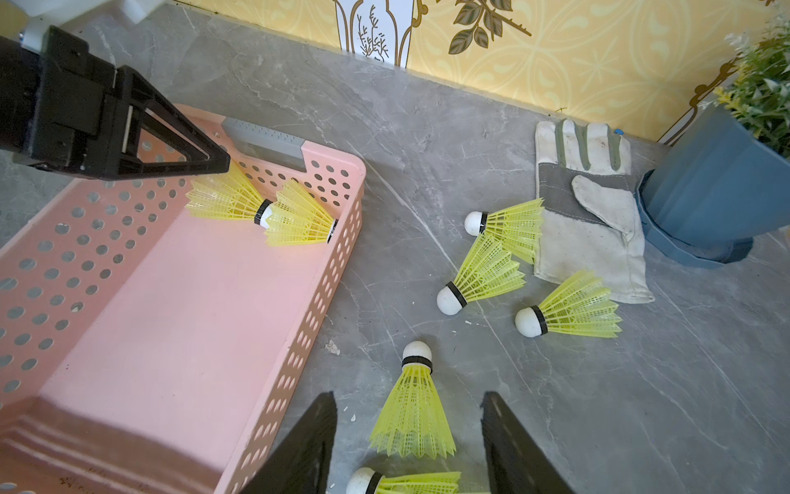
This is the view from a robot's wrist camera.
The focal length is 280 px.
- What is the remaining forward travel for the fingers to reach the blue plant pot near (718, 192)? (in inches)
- The blue plant pot near (718, 192): 8.2 inches.
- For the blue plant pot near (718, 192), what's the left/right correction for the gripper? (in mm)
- Just about 310 millimeters right.
